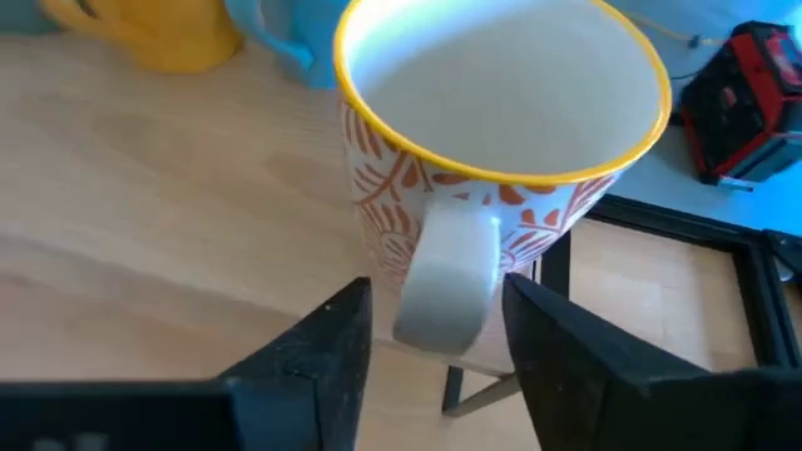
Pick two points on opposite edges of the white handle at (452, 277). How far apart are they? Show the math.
Actual size ≈ 1.8 cm
Edge pixels: (410, 265), (494, 290)
Size in pixels = √((494 − 410)² + (290 − 265)²) = 88 px
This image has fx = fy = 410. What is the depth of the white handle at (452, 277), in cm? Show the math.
Distance from the camera = focal length × actual size ÷ size in pixels = 410 × 1.8 ÷ 88 = 8.4 cm
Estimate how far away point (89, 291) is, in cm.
31.3
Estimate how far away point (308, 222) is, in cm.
18.9
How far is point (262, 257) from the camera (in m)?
0.178
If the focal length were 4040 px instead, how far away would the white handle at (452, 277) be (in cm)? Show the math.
Distance from the camera = focal length × actual size ÷ size in pixels = 4040 × 1.8 ÷ 88 = 82.6 cm
